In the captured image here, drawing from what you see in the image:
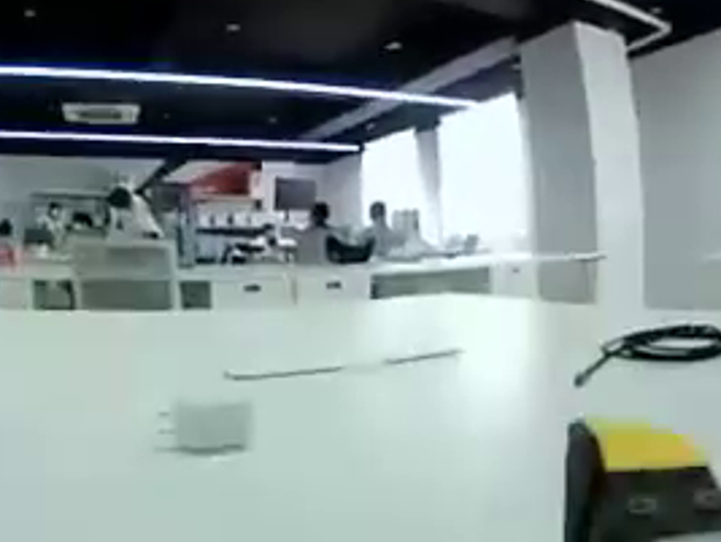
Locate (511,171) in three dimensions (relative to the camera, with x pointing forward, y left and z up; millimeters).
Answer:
(5707, -1591, 969)

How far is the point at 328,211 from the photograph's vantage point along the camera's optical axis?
18.077ft

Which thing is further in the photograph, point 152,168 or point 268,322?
point 152,168

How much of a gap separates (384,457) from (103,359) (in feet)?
1.316

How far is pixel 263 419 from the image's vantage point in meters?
0.443

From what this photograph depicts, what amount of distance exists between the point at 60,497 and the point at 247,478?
109mm

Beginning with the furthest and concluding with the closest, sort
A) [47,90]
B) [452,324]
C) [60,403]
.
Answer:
1. [47,90]
2. [452,324]
3. [60,403]

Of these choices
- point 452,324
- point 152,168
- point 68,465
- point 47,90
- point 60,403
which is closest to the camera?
point 68,465

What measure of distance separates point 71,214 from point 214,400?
5414 mm

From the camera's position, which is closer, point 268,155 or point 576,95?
point 576,95

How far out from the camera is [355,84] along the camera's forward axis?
5501 mm

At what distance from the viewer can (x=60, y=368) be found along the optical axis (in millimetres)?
556

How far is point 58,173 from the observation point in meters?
4.939

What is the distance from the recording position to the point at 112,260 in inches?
83.90

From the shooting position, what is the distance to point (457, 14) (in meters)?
4.376

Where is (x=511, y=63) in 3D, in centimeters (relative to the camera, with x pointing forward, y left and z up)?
(542.0, -162.3, 202.5)

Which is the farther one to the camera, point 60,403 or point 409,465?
point 60,403

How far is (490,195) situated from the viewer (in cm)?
590.4

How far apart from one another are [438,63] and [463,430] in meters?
5.478

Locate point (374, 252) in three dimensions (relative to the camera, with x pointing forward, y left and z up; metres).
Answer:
(3.962, -0.094, 0.129)

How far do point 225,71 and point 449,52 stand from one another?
217.4 cm

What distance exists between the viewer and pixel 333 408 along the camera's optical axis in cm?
47.7

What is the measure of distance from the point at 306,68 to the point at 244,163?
119.8cm
